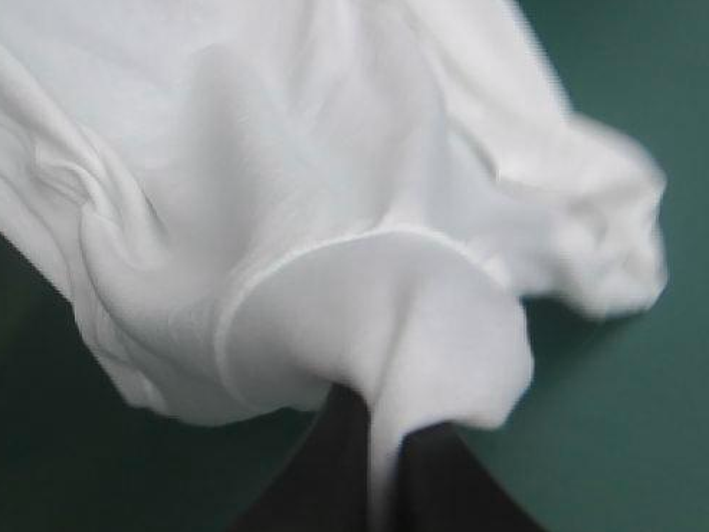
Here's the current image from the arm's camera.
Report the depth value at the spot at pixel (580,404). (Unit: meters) The camera is 0.353 meters from the spot at pixel (580,404).
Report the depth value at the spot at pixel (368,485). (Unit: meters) The camera is 0.096 meters from the spot at pixel (368,485).
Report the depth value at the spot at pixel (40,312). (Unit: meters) The camera is 0.404 meters from the spot at pixel (40,312).
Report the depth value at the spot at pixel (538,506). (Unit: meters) The camera is 0.343 meters from the spot at pixel (538,506).
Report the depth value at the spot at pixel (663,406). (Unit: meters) The camera is 0.348 meters from the spot at pixel (663,406).
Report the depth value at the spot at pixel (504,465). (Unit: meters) The camera is 0.350 meters from the spot at pixel (504,465).
